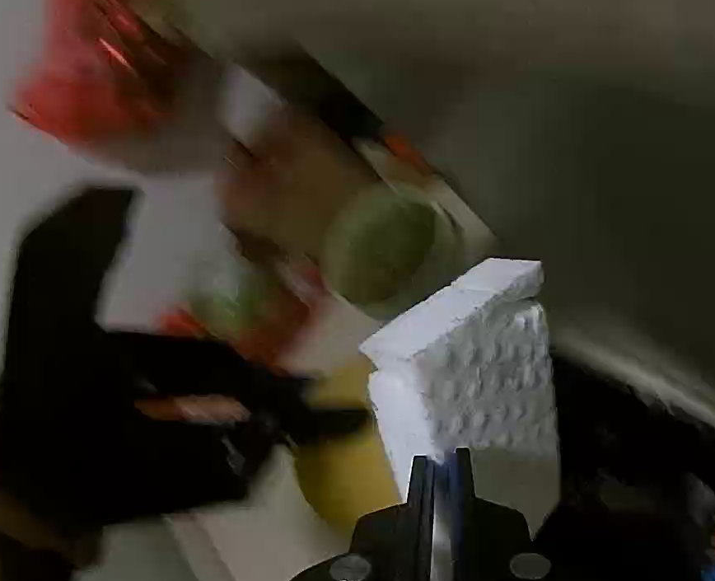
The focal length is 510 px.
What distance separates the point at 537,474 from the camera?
0.163 metres

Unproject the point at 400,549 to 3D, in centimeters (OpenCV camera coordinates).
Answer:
(0.7, 4.8, 8.7)

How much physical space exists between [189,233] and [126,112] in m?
0.420

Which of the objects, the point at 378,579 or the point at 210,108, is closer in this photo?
the point at 378,579

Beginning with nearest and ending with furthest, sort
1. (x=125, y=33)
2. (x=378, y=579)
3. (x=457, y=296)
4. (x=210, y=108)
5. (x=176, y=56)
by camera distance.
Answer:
(x=378, y=579) < (x=457, y=296) < (x=125, y=33) < (x=176, y=56) < (x=210, y=108)

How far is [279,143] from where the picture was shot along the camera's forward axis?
111.6 cm

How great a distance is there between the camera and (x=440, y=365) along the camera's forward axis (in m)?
0.123

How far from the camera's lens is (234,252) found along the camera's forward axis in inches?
54.48

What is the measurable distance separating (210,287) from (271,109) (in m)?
0.476

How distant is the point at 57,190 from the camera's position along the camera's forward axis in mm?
1023

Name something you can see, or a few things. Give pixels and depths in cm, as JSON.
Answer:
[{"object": "white foam block", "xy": [479, 368], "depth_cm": 13.3}]

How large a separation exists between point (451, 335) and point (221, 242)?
130.3 cm

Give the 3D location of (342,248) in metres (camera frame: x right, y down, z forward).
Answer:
(-0.035, -0.093, 1.129)

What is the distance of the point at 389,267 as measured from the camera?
1.129 m

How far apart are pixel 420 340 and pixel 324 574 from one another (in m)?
0.062

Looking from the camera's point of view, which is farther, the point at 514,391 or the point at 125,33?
the point at 125,33

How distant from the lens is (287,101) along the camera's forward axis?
1163mm

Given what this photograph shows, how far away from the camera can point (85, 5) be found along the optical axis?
2.718 feet
